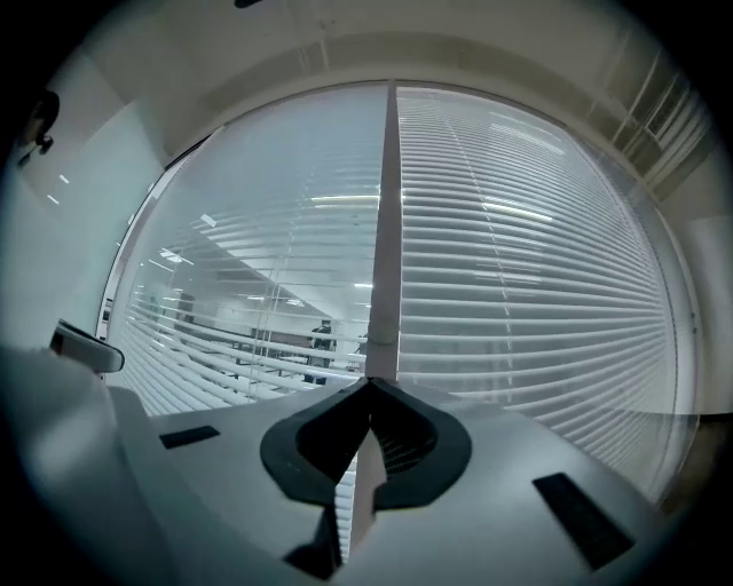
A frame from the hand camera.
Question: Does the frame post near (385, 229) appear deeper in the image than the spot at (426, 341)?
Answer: Yes

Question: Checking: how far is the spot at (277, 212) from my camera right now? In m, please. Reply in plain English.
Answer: The estimated depth of the spot at (277, 212) from the camera is 0.276 m.

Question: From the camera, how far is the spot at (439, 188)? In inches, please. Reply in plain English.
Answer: Seen from the camera, the spot at (439, 188) lies at a depth of 9.3 in.

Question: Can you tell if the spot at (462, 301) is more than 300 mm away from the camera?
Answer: No

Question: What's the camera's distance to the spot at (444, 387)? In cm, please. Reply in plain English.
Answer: The depth of the spot at (444, 387) is 15.7 cm.

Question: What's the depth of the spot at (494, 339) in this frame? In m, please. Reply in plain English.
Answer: The camera is separated from the spot at (494, 339) by 0.165 m.

